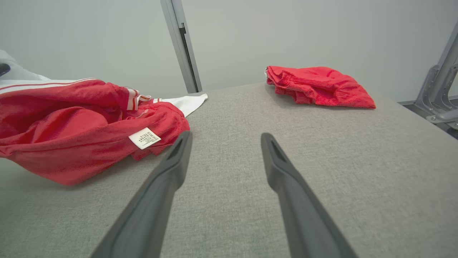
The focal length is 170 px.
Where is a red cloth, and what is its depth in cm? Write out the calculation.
Location: (317, 85)
Edges: (267, 82), (363, 88)
Size in pixels = sqrt((363 - 267)^2 + (88 - 82)^2) = 96 px
Physical size ≈ 17.3 cm
Depth = focal length * physical size / size in pixels = 170 * 17.3 / 96 = 30.6 cm
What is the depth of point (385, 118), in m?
0.250
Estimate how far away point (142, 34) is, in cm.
59.9
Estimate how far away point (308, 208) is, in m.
0.064
